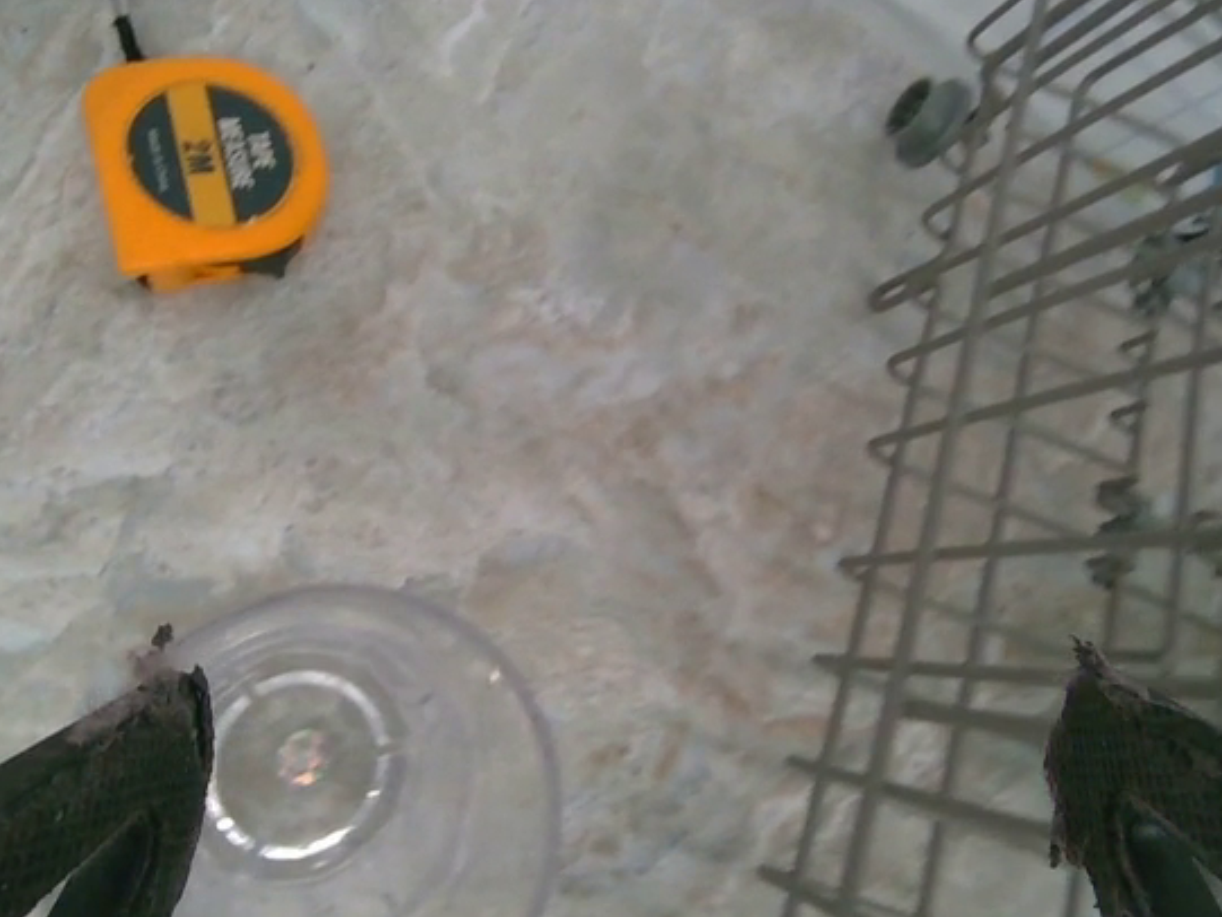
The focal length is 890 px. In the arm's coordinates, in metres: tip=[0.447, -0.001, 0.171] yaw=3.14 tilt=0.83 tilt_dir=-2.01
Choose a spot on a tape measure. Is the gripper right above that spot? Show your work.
Tape measure: at (208, 156)
Where the gripper would land: (380, 676)
Error right in the picture: about -0.056 m
Error up in the picture: about 0.134 m
Picture right, in the arm's axes = (cos(yaw), sin(yaw)) = (cos(3.14), sin(3.14)) = (-1.000, 0.002)
Picture up, in the arm's axes = (-sin(yaw), cos(yaw)) = (-0.002, -1.000)
Move = error right * picture right + error up * picture up = -0.056 * (-1.000, 0.002) + 0.134 * (-0.002, -1.000) = (0.056, -0.134) m
Goal = tip + move = (0.447, -0.001) + (0.056, -0.134) = (0.503, -0.135) m
Distance to move = sqrt(0.056^2 + (-0.134)^2) = 0.145 m
Lined up (within 0.02 m)? 0.145 >= 0.02, so no
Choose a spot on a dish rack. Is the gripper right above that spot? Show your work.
Dish rack: at (1112, 461)
Where the gripper would land: (380, 676)
Error right in the picture: about 0.291 m
Error up in the picture: about 0.078 m
Picture right, in the arm's axes = (cos(yaw), sin(yaw)) = (cos(3.14), sin(3.14)) = (-1.000, 0.002)
Picture up, in the arm's axes = (-sin(yaw), cos(yaw)) = (-0.002, -1.000)
Move = error right * picture right + error up * picture up = 0.291 * (-1.000, 0.002) + 0.078 * (-0.002, -1.000) = (-0.291, -0.077) m
Goal = tip + move = (0.447, -0.001) + (-0.291, -0.077) = (0.156, -0.078) m
Distance to move = sqrt((-0.291)^2 + (-0.077)^2) = 0.301 m
Lined up (within 0.02 m)? 0.301 >= 0.02, so no
